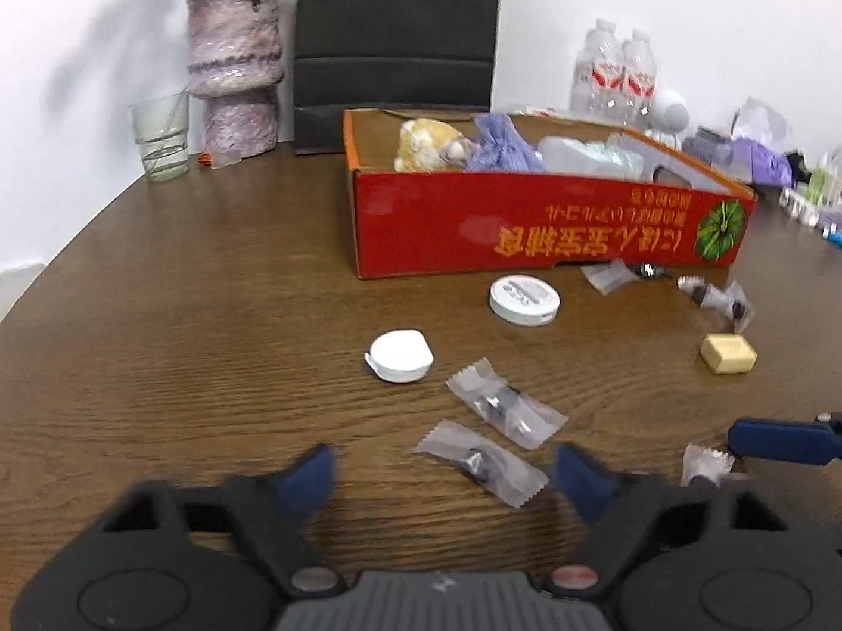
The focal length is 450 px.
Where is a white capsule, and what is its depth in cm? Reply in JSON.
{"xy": [401, 356], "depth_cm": 20.4}
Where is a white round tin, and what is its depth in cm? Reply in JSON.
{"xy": [525, 299], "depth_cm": 25.3}
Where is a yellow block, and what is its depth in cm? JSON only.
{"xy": [729, 354], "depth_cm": 22.3}
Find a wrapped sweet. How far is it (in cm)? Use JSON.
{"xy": [483, 470], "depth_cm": 16.5}
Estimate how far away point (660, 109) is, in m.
0.618
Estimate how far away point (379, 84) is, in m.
0.491
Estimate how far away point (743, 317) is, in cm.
25.4
